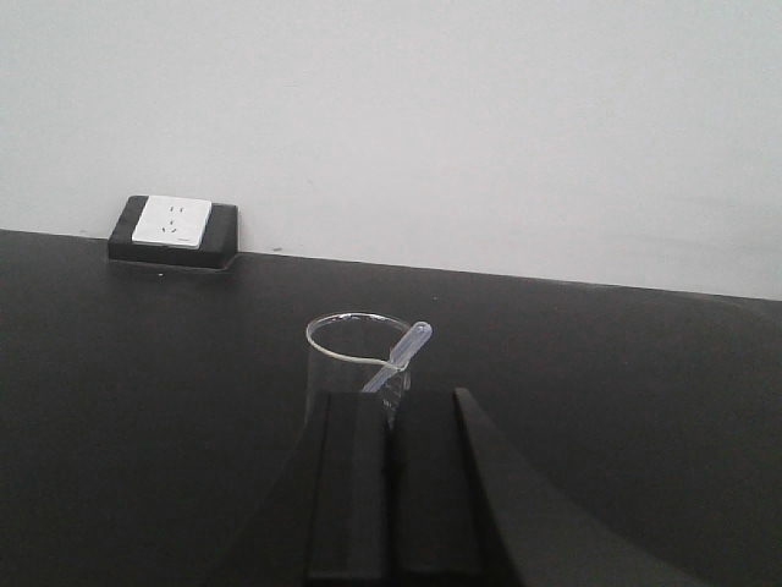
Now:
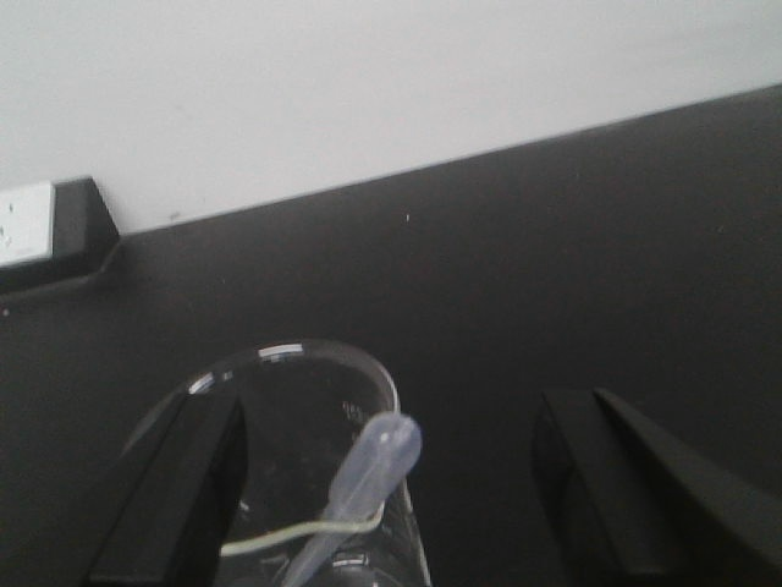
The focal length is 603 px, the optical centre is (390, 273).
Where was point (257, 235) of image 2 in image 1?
[333, 278]
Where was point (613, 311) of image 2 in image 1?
[541, 381]
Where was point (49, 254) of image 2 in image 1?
[197, 247]
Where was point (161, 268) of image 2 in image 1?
[266, 278]
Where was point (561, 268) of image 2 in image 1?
[522, 353]
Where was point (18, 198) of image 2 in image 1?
[188, 205]
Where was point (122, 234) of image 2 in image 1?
[239, 250]
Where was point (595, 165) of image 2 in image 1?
[572, 305]
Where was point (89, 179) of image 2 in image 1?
[236, 207]
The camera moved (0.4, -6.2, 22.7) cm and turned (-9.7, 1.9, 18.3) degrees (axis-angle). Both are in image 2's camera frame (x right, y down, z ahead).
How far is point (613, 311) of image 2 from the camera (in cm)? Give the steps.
Same point in image 1: (541, 381)
Lens distortion: small
Corrected for the turn = (541, 381) rotated by (9.7, -1.9, -18.3) degrees = (529, 230)
Disparity in x = 529 - 613 = -84 px
Pixels from centre = 529 - 390 = 139 px
Depth = (focal length * move right - pixels from centre * move ahead) / disparity = (603 * 0.4 - 139 * 22.7) / (-84) = (241.2 - 3155.3) / (-84) = -2914.1 / (-84) = 34.7 cm
